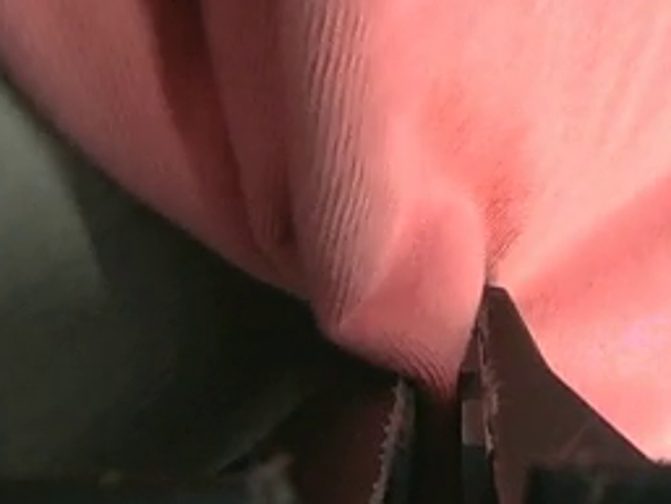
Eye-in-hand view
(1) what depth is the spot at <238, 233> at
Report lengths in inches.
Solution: 4.1
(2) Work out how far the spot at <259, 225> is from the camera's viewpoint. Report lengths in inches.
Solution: 4.1
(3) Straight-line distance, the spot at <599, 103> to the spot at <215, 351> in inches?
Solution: 3.0
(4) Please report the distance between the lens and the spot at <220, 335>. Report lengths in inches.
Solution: 4.7
